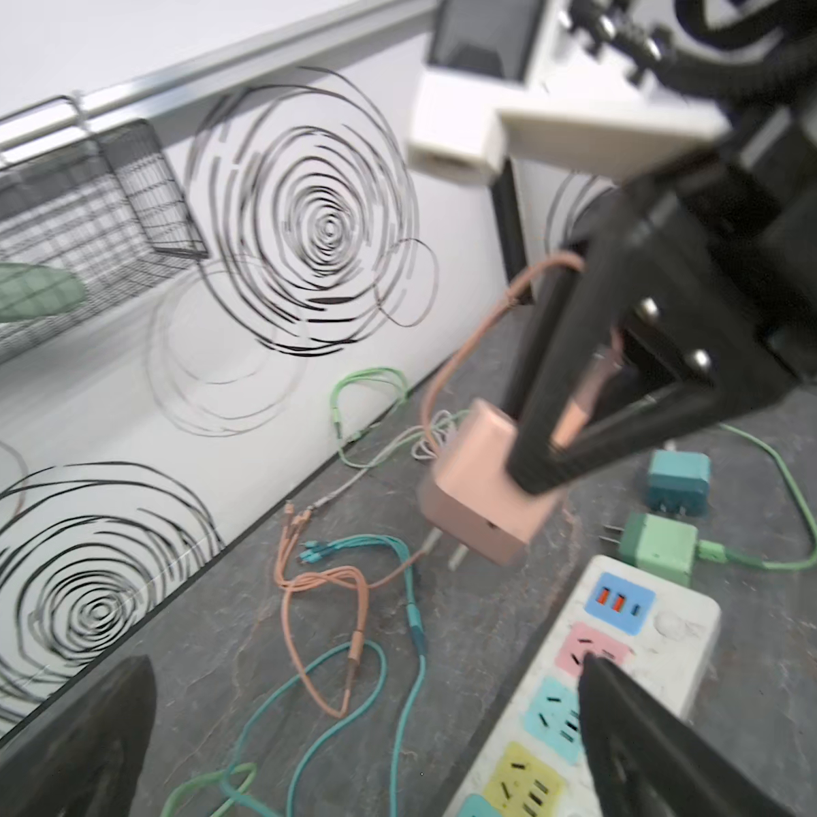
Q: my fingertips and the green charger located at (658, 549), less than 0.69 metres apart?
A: Yes.
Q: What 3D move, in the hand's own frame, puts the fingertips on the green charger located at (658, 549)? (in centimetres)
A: Go 21.6 centimetres to the right, 14.2 centimetres down and 19.1 centimetres forward.
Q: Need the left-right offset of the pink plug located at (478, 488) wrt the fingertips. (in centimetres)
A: Best guess: 4.2 centimetres to the right.
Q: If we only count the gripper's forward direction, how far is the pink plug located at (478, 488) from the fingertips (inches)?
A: Close to 2.9 inches.
